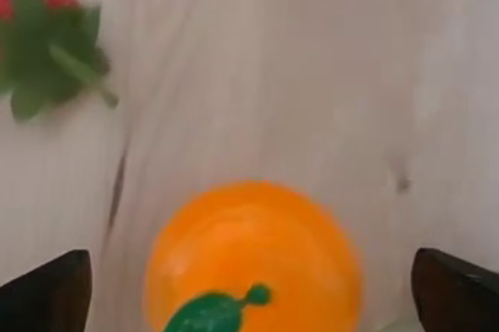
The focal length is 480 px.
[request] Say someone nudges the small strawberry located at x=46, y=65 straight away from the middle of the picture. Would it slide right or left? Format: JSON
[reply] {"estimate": "left"}
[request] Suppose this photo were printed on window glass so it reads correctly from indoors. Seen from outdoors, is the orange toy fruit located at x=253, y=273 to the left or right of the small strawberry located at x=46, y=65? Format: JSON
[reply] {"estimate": "left"}
